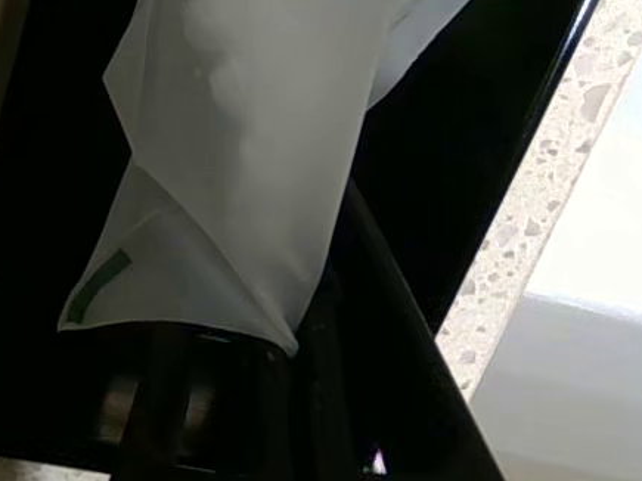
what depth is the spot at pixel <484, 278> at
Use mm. 212mm
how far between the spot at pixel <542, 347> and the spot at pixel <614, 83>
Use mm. 151mm
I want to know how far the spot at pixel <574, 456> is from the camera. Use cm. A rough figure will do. 27cm
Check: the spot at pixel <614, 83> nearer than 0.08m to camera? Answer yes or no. No
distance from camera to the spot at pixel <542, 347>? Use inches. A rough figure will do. 13in
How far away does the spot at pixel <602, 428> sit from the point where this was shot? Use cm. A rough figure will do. 30cm
